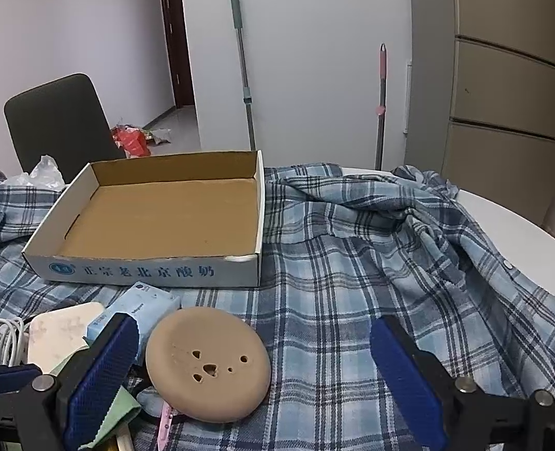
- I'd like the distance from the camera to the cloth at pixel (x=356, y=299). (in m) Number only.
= 0.25
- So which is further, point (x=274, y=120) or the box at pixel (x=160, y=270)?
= point (x=274, y=120)
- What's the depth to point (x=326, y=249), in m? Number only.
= 0.30
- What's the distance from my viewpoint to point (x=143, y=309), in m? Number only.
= 0.20
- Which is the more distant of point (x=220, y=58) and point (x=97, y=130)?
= point (x=220, y=58)
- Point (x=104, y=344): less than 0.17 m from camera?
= yep
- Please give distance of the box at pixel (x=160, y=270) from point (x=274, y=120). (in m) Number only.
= 1.20
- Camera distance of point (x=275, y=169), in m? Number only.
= 0.46
